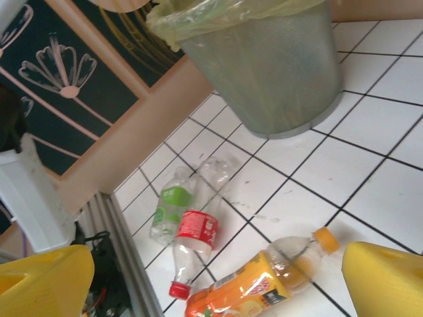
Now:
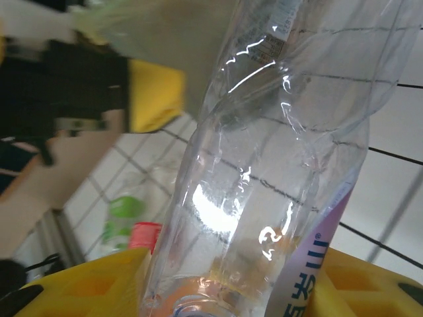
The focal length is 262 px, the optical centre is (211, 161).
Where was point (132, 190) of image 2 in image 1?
[181, 182]
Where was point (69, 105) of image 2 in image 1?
moved
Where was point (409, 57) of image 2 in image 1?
out of view
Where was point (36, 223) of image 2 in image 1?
[86, 203]
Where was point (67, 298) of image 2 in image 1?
on the gripper
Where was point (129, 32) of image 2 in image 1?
[208, 43]
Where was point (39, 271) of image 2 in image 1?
[90, 245]
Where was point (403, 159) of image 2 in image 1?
out of view
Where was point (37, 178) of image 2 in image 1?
[93, 163]
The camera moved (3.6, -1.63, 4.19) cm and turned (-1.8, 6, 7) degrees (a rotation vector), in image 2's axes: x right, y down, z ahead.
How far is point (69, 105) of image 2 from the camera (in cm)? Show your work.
Match in image 1: it moved, so can't triangulate
Depth by eye: about 19.1 cm
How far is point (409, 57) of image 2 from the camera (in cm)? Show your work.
Match in image 1: out of view, so can't triangulate
Depth by eye: about 34.7 cm
